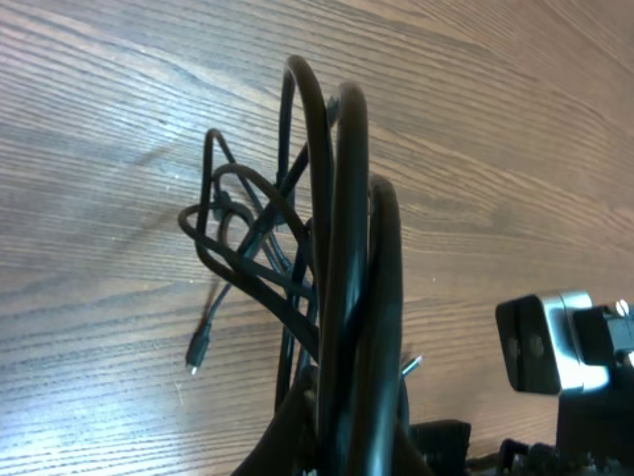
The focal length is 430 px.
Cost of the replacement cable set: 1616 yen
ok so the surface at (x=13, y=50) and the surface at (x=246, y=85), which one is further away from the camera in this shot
the surface at (x=246, y=85)
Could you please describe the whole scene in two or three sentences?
A bundle of dark cables rises close to the camera above a wooden surface with a visible grain, with looser loops and a small connector behind it. At the lower right there are black and metallic mechanical parts, which look like part of the gripper.
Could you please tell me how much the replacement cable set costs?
The replacement cable set costs 1616 yen.
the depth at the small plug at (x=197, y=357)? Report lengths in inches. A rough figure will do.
about 14 inches
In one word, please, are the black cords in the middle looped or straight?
Looped
